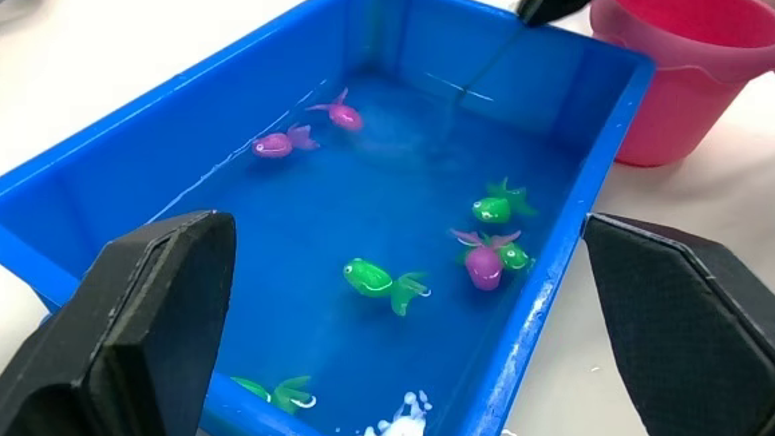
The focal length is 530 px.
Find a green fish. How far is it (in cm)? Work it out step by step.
Pixel: (374, 282)
Edges: (351, 261), (412, 296)
Size in the image = sqrt((412 - 351)^2 + (296 - 261)^2) = 70 px
Real size: about 3.3 cm
Depth = focal length * real size / size in the image = 530 * 3.3 / 70 = 25.0 cm
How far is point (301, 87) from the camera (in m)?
0.317
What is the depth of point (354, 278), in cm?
24.3
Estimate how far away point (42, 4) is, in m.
0.448
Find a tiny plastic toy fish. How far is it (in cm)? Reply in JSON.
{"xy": [287, 396], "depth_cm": 21.0}
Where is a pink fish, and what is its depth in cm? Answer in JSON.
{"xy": [276, 145], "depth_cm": 29.8}
